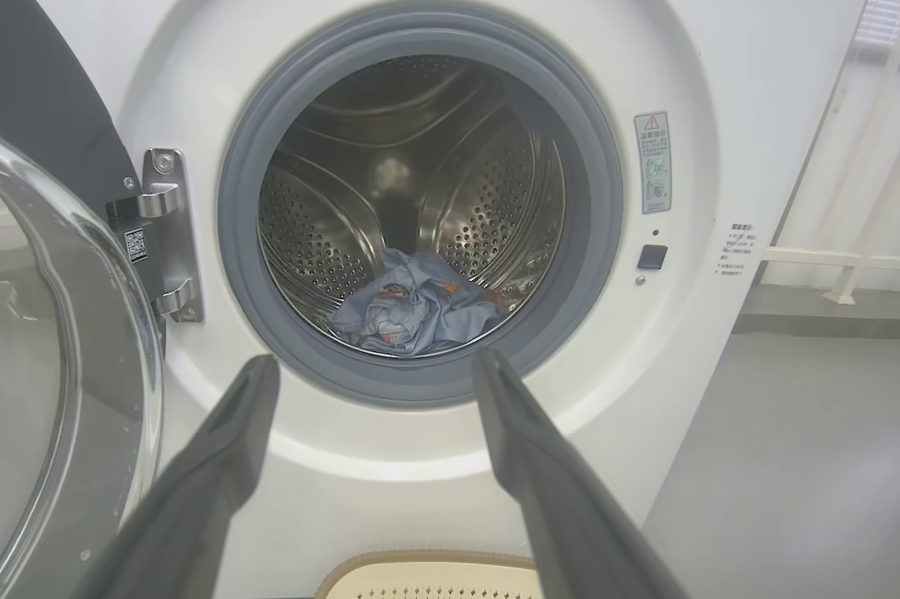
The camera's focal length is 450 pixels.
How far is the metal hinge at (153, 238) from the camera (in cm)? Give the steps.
Real span ≈ 11.2 cm
Edge pixels: (143, 162), (163, 314)
Apparent span = √((163 − 143)² + (314 − 162)²) = 153 px
Distance from the camera = focal length × real span ÷ apparent span = 450 × 11.2 ÷ 153 = 32.9 cm
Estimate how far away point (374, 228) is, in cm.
71.2
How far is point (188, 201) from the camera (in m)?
0.337
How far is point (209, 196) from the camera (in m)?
0.340
